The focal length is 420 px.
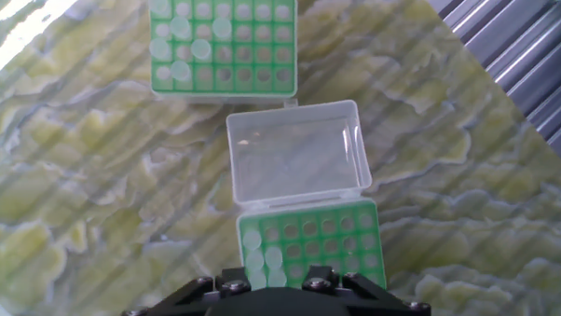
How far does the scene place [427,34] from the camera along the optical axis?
0.499 m

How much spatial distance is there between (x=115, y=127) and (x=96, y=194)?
0.081 meters

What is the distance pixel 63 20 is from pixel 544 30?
56.7cm

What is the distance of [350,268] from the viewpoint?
370 millimetres

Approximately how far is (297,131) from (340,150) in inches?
2.19

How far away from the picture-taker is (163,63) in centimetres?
34.9

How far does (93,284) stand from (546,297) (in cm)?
54.7

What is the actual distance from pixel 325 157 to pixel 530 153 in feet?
0.822

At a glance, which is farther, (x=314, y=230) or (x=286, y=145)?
(x=286, y=145)

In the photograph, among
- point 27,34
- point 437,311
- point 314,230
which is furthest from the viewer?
point 437,311

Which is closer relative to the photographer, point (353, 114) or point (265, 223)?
point (265, 223)

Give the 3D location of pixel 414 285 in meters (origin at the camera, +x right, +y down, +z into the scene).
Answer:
(0.162, 0.155, 0.512)

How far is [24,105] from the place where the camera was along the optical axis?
1.584ft

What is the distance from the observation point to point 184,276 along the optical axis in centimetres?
50.0

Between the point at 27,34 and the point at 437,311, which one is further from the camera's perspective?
the point at 437,311

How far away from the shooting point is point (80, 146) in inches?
19.20

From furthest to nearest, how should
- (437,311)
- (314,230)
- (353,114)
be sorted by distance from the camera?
1. (437,311)
2. (353,114)
3. (314,230)

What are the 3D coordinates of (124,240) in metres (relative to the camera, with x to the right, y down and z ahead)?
(-0.182, 0.097, 0.495)

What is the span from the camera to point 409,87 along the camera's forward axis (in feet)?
1.643

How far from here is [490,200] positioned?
51.1 cm

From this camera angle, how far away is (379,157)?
1.650 feet

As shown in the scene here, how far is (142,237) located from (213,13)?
0.278m

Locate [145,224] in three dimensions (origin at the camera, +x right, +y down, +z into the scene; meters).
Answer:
(-0.157, 0.077, 0.495)
